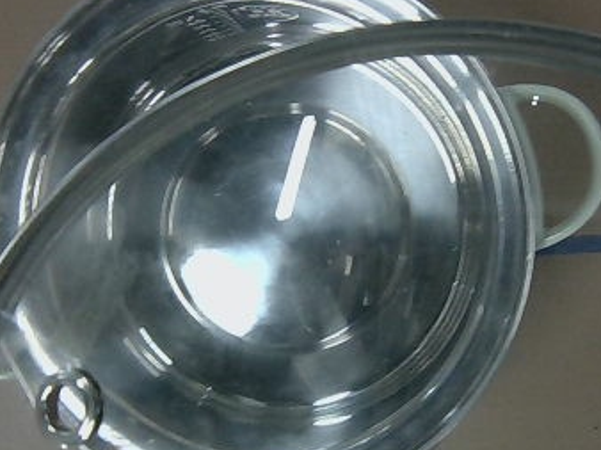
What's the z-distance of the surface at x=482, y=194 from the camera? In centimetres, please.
about 36.9 centimetres
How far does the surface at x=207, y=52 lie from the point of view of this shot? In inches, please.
about 16.0 inches
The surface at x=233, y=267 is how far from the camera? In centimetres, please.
about 39.7 centimetres
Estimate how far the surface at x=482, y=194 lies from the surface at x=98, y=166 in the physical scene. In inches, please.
about 8.6 inches
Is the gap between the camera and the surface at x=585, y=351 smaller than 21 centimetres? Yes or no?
no
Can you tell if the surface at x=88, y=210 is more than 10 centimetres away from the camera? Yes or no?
yes
